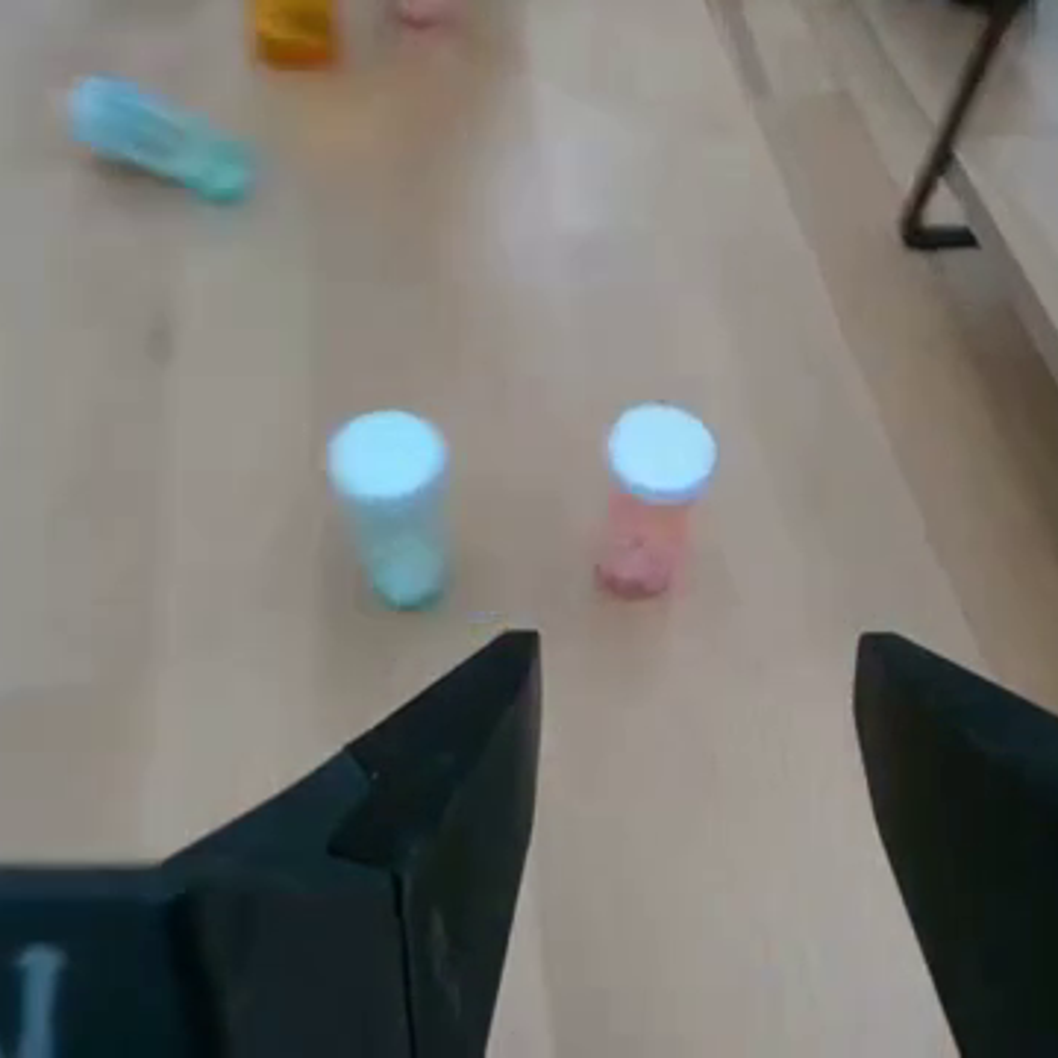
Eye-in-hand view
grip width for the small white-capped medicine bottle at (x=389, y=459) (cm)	2
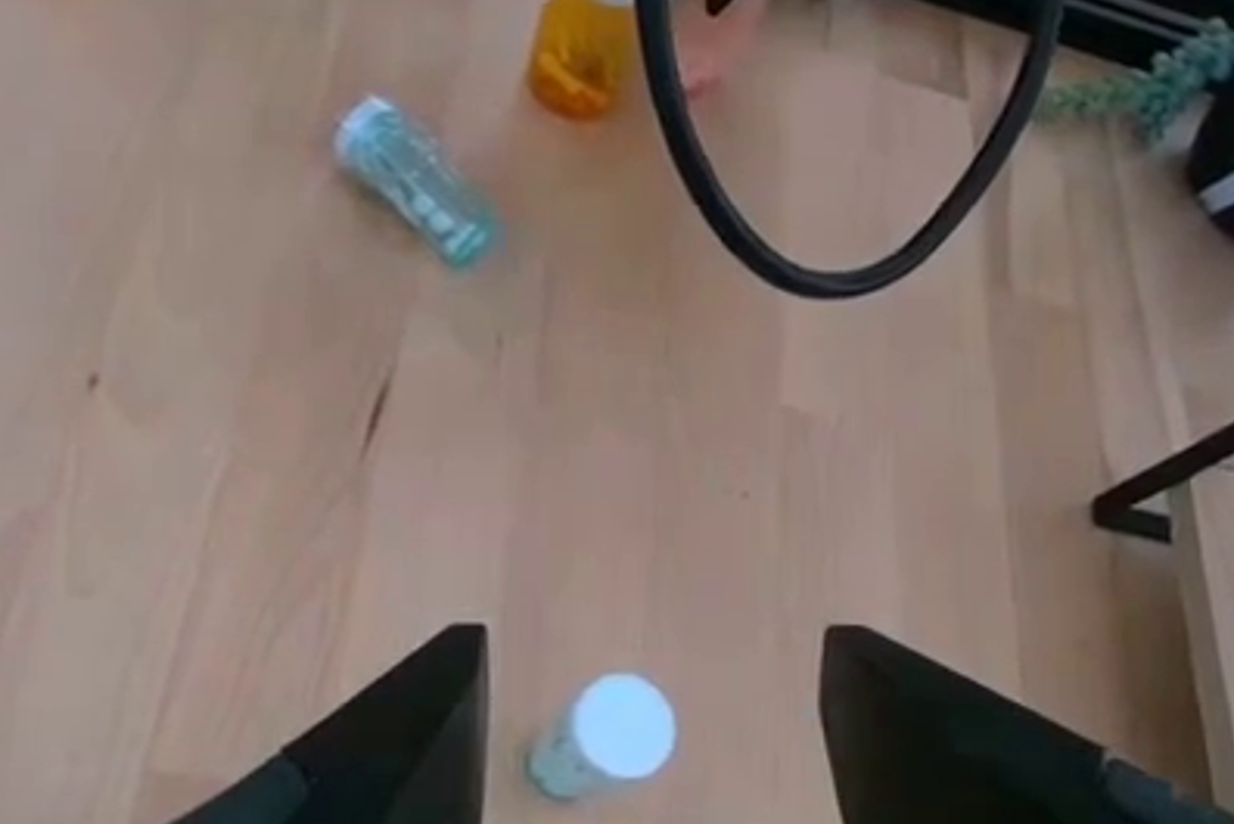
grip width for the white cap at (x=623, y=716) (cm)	3
